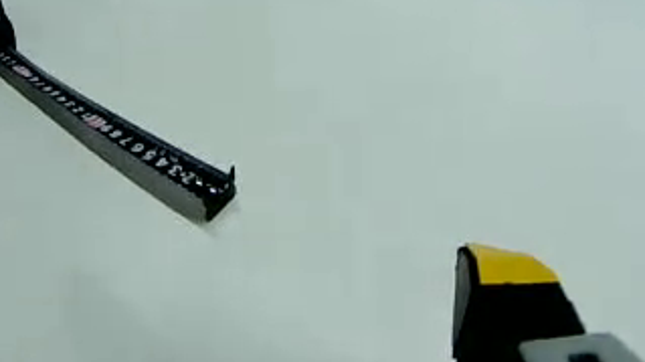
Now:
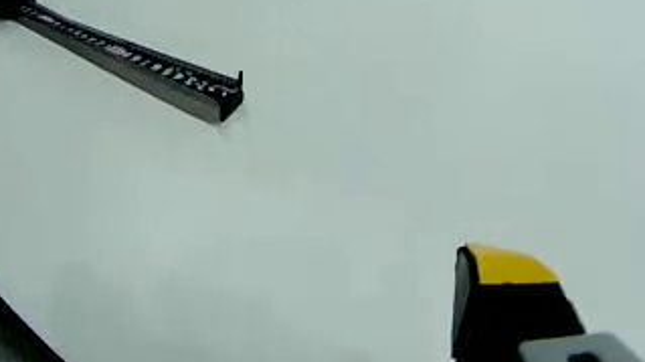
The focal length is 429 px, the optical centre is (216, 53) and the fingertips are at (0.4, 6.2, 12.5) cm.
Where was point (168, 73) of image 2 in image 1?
[150, 158]
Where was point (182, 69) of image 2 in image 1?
[167, 154]
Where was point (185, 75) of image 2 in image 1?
[169, 162]
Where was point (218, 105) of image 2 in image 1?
[205, 205]
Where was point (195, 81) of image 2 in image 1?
[180, 171]
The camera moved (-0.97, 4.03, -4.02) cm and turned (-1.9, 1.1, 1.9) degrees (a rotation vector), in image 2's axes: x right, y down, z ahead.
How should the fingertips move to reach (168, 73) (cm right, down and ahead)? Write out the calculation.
Same point in image 1: (150, 158)
Lens distortion: small
With the camera's turn undone = (150, 158) rotated by (1.9, -1.1, -1.9) degrees = (145, 146)
Shift in y = 146 - 73 = 73 px
Pixels from centre = 146 - 53 = 93 px
Depth = (focal length * move down - pixels from centre * move ahead) / shift = (429 * 4.03 - 93 * (-4.02)) / 73 = (1728.87 - (-373.86)) / 73 = 2102.73 / 73 = 28.8 cm
Right of the camera = (x - centre x) * depth / focal length = (168 - 216) * 28.8 / 429 = -3.2 cm
Down from the camera = (y - centre y) * depth / focal length = (73 - 53) * 28.8 / 429 = 1.3 cm
From the fingertips = (right, down, depth) - fingertips = (-3.2, 1.3, 28.8) - (0.4, 6.2, 12.5) = (-3.6, -4.9, 16.3) cm
Between the fingers? no
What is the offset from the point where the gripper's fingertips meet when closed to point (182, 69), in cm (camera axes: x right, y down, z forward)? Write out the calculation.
Same point in image 1: (167, 154)
Lens distortion: small
With the camera's turn undone = (167, 154) rotated by (1.9, -1.1, -1.9) degrees = (162, 141)
Shift in y = 141 - 69 = 72 px
Pixels from centre = 141 - 53 = 88 px
Depth = (focal length * move down - pixels from centre * move ahead) / shift = (429 * 4.03 - 88 * (-4.02)) / 72 = (1728.87 - (-353.76)) / 72 = 2082.63 / 72 = 28.9 cm
Right of the camera = (x - centre x) * depth / focal length = (182 - 216) * 28.9 / 429 = -2.3 cm
Down from the camera = (y - centre y) * depth / focal length = (69 - 53) * 28.9 / 429 = 1.1 cm
From the fingertips = (right, down, depth) - fingertips = (-2.3, 1.1, 28.9) - (0.4, 6.2, 12.5) = (-2.7, -5.1, 16.4) cm
Between the fingers? no
